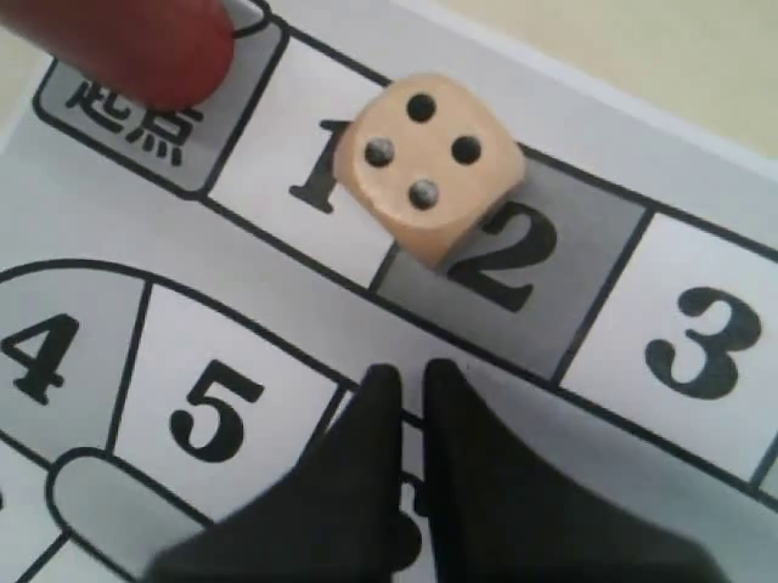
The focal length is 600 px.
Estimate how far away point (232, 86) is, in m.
0.15
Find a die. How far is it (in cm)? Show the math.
Position in the image: (428, 164)
Edges: (370, 103), (483, 216)
Apparent size = sqrt((483 - 370)**2 + (216 - 103)**2) = 160 px
Actual size ~ 3.1 cm
Distance from the camera = focal length * actual size / apparent size = 600 * 3.1 / 160 = 11.6 cm
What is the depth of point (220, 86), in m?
0.15
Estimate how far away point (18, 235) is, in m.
0.15
